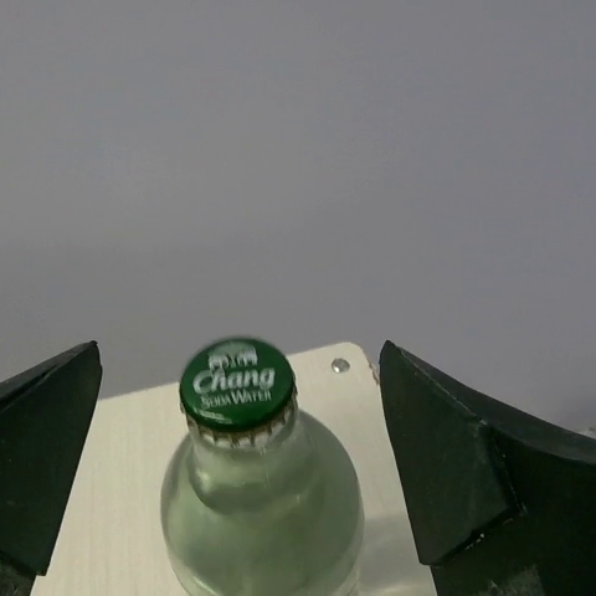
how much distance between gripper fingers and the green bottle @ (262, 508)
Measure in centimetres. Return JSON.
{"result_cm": 4.4}
